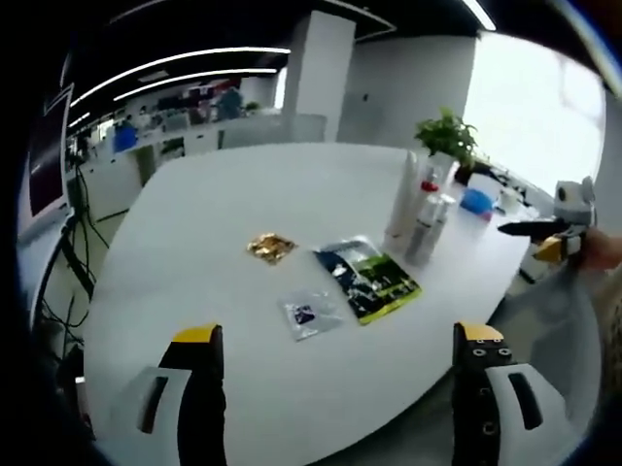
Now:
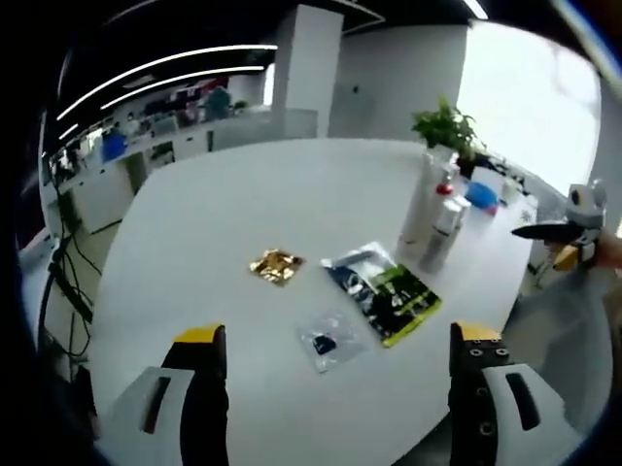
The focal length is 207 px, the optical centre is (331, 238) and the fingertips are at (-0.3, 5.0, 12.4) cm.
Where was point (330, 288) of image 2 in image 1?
[317, 269]
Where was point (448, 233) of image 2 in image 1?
[430, 225]
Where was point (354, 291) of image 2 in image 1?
[338, 273]
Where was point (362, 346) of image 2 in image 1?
[340, 321]
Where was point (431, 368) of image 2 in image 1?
[406, 349]
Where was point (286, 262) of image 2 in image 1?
[279, 245]
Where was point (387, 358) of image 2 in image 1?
[363, 335]
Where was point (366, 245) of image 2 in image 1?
[355, 236]
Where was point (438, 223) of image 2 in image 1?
[420, 216]
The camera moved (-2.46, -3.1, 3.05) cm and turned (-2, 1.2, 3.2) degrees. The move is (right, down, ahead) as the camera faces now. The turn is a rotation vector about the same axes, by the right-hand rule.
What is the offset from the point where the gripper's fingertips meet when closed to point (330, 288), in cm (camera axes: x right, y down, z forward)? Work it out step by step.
Match in image 1: (317, 269)
Lens distortion: small
Without the rotation = (317, 269) rotated by (2, -1.2, -3.2) degrees = (314, 263)
Parallax in y = 263 - 288 = -25 px
Pixels from centre = 263 - 238 = 25 px
Depth = (focal length · move down - pixels from centre · move ahead) / parallax = (207 · (-3.1) - 25 · 3.05) / (-25) = (-641.7 - 76.25) / (-25) = -717.95 / (-25) = 28.7 cm
Right of the camera ≈ 0.0 cm
Down from the camera ≈ 7.1 cm
Offset = (right, down, depth) - fingertips = (0.0, 7.1, 28.7) - (-0.3, 5.0, 12.4) = (0.3, 2.1, 16.3) cm
Between the fingers? no
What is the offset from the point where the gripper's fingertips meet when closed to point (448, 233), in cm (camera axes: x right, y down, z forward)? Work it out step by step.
Match in image 1: (430, 225)
Lens distortion: too large to triangulate
Depth by eye ≈ 26.3 cm
Right of the camera ≈ 16.9 cm
Down from the camera ≈ -0.8 cm
Offset = (right, down, depth) - fingertips = (16.9, -0.8, 26.3) - (-0.3, 5.0, 12.4) = (17.2, -5.8, 13.9) cm
Between the fingers? no
